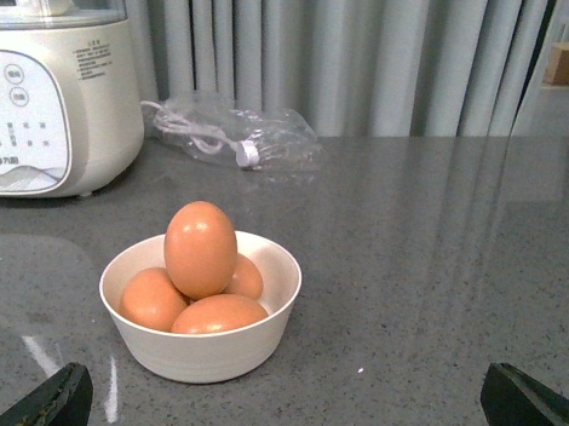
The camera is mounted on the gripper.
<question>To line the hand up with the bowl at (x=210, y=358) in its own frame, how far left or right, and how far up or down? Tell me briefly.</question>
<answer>Go 23 mm left and 98 mm down.</answer>
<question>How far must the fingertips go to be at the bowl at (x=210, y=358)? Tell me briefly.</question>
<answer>157 mm, roughly.</answer>
